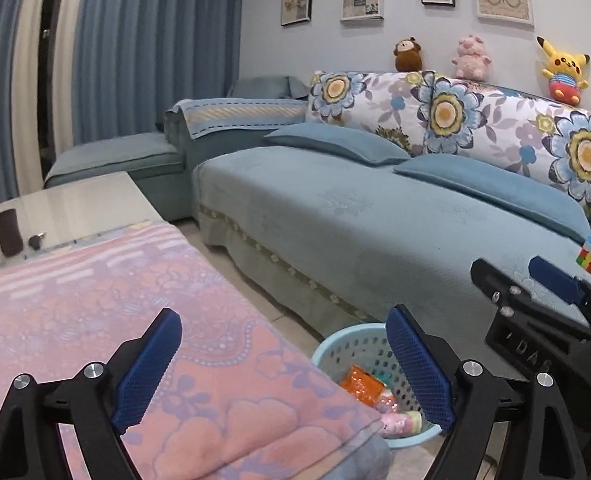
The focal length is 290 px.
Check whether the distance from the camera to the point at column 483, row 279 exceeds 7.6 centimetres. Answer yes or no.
yes
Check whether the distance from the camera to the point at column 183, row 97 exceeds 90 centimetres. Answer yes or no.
yes
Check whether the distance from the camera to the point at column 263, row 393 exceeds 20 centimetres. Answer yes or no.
yes
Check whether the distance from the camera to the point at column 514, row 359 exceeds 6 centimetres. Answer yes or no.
yes
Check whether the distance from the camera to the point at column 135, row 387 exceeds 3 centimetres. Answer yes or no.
yes
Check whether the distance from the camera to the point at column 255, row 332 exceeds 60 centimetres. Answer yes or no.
no
